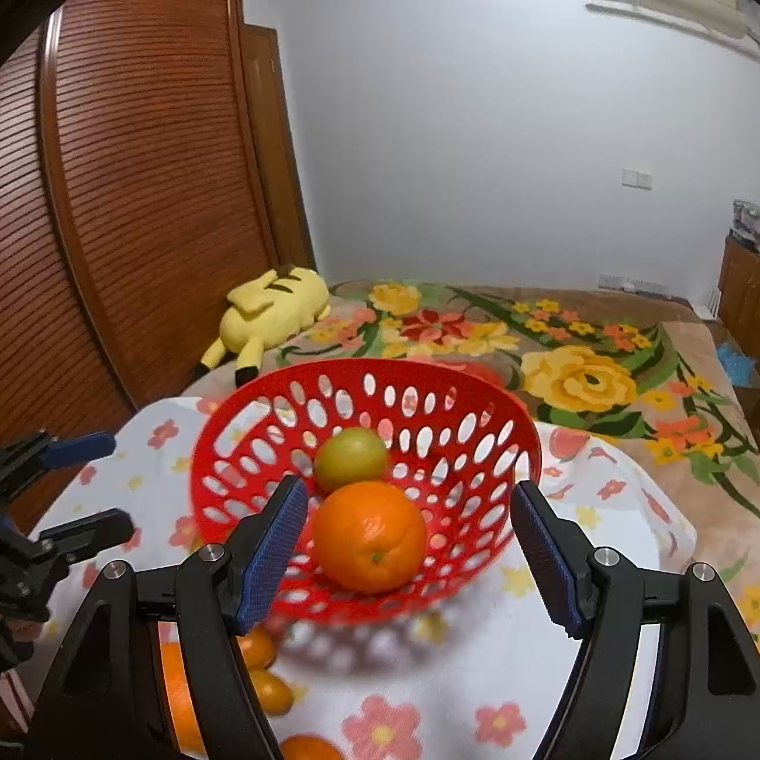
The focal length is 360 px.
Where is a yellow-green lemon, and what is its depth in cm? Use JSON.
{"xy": [350, 459], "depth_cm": 28.7}
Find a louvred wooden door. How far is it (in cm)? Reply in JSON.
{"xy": [125, 205], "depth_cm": 61.8}
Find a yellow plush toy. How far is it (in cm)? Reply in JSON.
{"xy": [272, 310], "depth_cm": 100.6}
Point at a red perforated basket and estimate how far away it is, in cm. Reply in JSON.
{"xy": [359, 365], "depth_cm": 33.6}
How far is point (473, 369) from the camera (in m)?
0.938
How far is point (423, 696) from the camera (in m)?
0.173
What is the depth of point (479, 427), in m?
0.288
